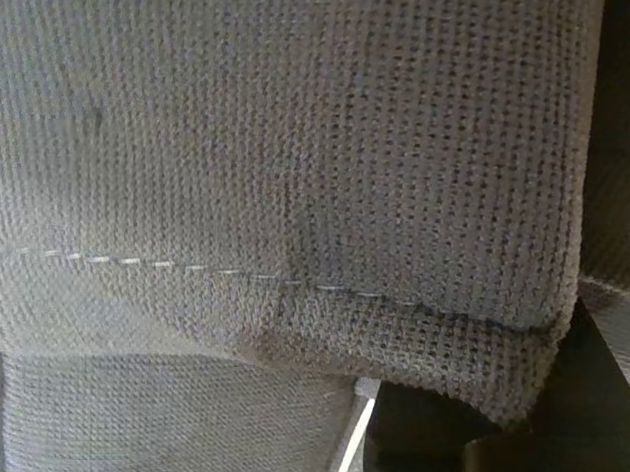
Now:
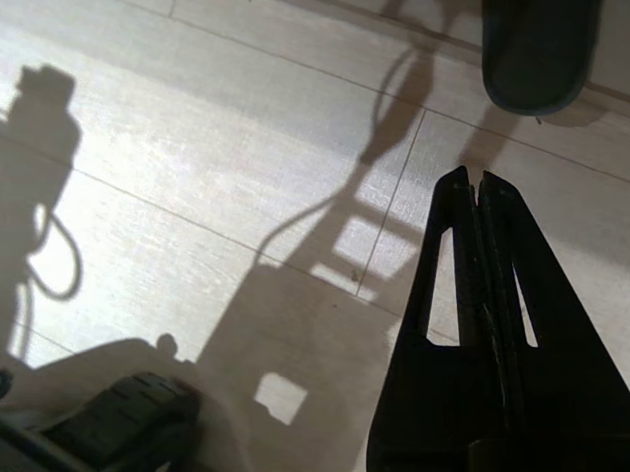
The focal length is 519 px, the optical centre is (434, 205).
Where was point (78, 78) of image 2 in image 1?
out of view
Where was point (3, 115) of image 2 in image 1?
out of view
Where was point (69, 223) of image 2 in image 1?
out of view
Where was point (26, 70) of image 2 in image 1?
out of view
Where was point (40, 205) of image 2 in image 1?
out of view
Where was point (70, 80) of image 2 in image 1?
out of view
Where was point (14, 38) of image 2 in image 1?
out of view
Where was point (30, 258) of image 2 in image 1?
out of view
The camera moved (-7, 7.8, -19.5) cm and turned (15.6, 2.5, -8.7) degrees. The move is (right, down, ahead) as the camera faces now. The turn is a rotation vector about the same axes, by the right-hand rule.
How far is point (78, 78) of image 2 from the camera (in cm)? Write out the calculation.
Match in image 1: out of view, so can't triangulate
Depth by eye: about 58.1 cm
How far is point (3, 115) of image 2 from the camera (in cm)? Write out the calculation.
Match in image 1: out of view, so can't triangulate
Depth by eye: about 60.3 cm
